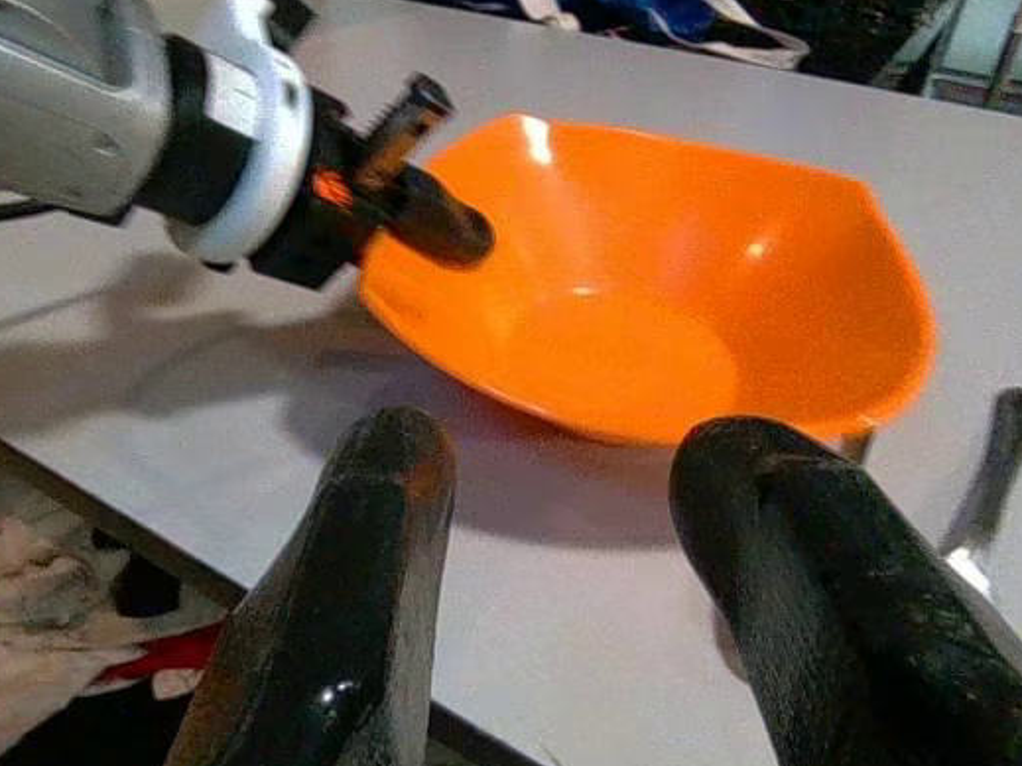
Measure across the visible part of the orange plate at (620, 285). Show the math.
Real size ≈ 18.0 cm
Opposite edges: (382, 238), (932, 348)
Size in the image = √((932 - 382)² + (348 - 238)²) = 561 px
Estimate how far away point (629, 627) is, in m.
0.212
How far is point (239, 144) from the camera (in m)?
0.217
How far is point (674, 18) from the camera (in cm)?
88.4
